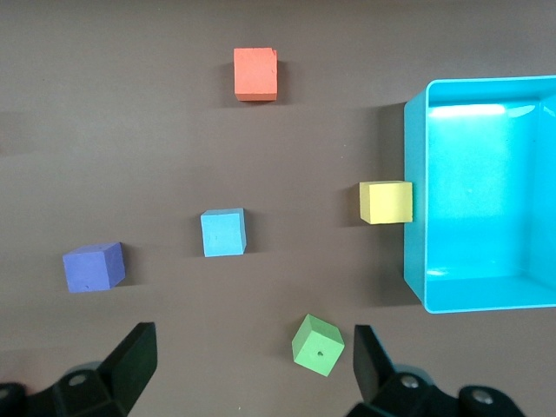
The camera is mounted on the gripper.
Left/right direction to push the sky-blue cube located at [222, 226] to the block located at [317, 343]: right.
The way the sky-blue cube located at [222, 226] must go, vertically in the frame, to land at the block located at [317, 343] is down.
